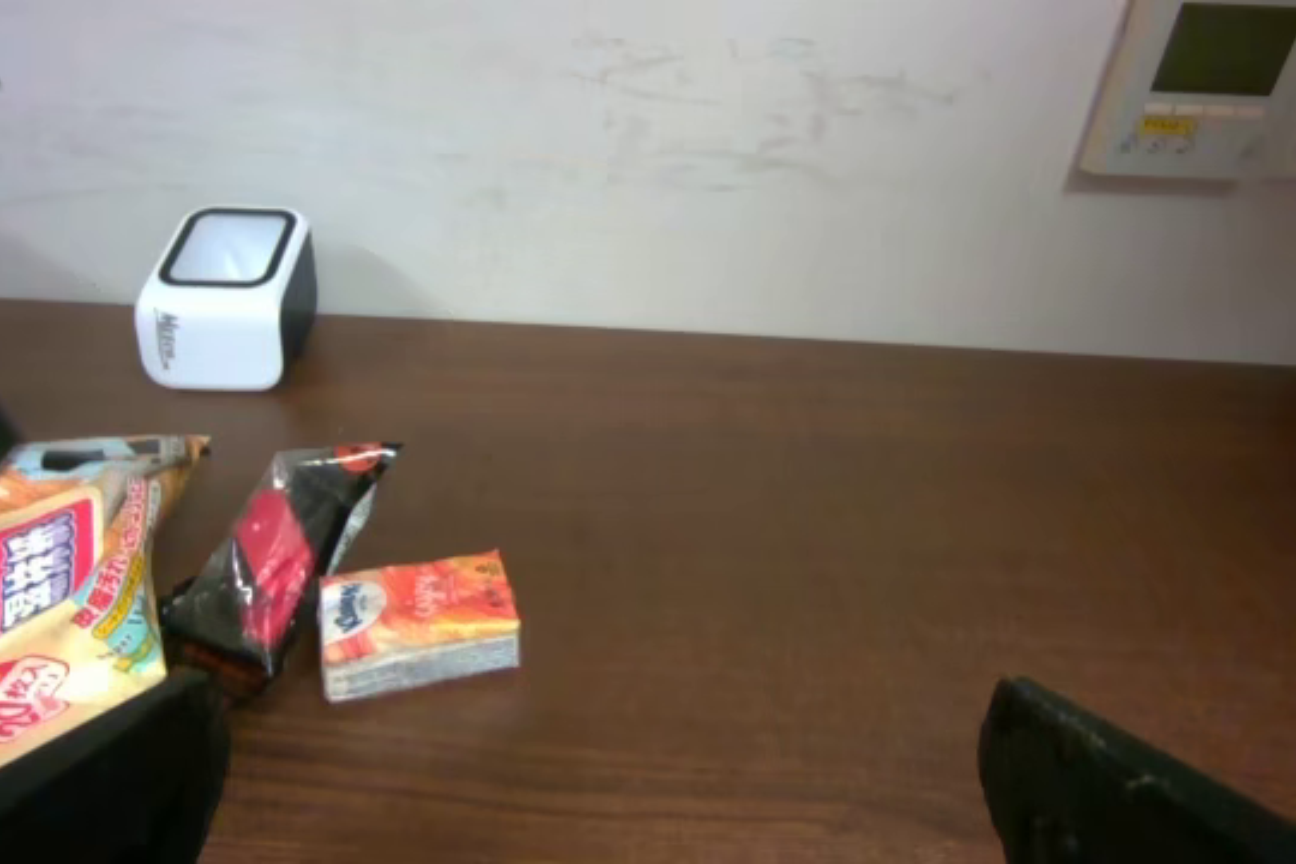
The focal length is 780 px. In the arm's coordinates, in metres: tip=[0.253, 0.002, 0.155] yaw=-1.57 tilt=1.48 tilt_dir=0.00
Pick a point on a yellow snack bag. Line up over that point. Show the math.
Yellow snack bag: pixel (18, 649)
Going straight down, the gripper lands: below the image
Offset right in the image ≈ -0.196 m
Offset up in the image ≈ 0.126 m
Image right, in the arm's axes = (cos(yaw), sin(yaw)) = (cos(-1.57), sin(-1.57)) = (0.001, -1.000)
Image up, in the arm's axes = (-sin(yaw), cos(yaw)) = (1.000, 0.001)
Move = offset right × image right + offset up × image up = -0.196 × (0.001, -1.000) + 0.126 × (1.000, 0.001) = (0.126, 0.196) m
Goal = tip + move = (0.253, 0.002) + (0.126, 0.196) = (0.379, 0.198) m
Distance to move = √(0.126² + 0.196²) = 0.233 m
Already lined up (within 0.02 m)? 0.233 ≥ 0.02, so no
